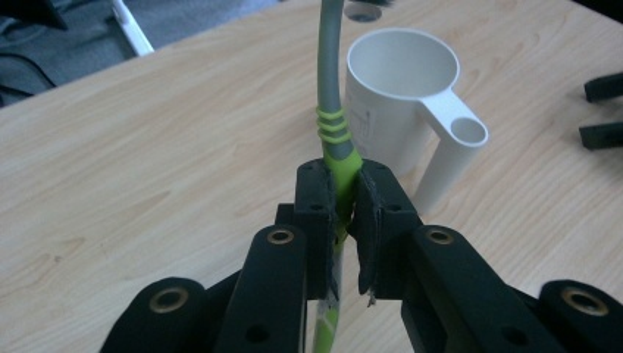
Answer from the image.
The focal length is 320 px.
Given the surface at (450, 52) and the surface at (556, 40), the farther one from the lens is the surface at (556, 40).
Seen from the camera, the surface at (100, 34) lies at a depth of 56.2 inches.
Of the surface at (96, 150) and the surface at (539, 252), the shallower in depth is the surface at (539, 252).
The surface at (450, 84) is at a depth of 7.9 inches.
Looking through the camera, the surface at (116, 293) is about 8.9 inches away.
